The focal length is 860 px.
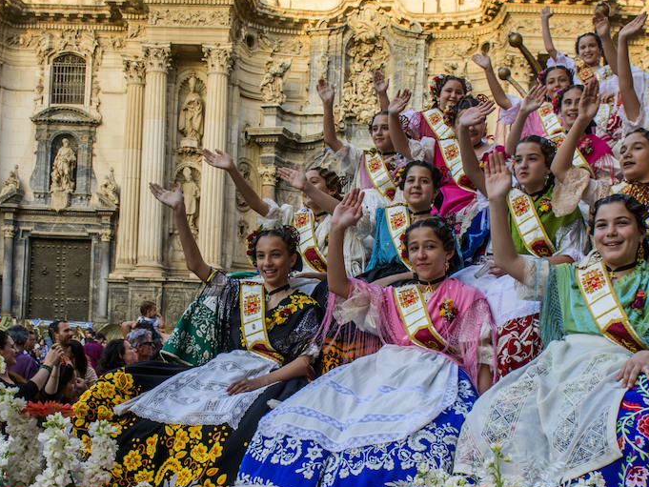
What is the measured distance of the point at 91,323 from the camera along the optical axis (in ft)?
74.1

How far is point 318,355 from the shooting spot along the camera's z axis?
4.74 metres

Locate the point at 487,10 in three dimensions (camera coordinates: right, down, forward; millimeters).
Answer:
(4343, -6172, 23534)

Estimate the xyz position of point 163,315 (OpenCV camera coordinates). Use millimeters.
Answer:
(-4138, 1869, 21816)

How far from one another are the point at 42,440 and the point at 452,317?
2.60m

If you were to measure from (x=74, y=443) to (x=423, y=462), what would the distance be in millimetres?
1089

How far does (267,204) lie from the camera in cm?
653

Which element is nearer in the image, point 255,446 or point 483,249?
point 255,446

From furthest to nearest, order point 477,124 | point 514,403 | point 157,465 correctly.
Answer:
1. point 477,124
2. point 157,465
3. point 514,403

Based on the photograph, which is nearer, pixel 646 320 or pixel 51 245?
pixel 646 320

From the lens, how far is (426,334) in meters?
4.35

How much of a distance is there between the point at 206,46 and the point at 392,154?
17.0 meters

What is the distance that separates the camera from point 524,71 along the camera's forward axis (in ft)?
77.8

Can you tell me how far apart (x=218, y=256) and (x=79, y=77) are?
6888mm

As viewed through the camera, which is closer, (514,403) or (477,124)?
(514,403)

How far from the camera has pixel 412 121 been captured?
290 inches

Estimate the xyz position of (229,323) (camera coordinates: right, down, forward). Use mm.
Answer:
(-602, 508, 5371)

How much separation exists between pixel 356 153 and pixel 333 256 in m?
3.13

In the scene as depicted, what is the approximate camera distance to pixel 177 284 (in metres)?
22.1

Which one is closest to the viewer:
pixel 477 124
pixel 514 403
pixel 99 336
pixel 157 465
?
pixel 514 403

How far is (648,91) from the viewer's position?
6860 millimetres

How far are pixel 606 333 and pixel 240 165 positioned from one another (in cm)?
1953

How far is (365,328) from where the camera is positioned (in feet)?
15.1
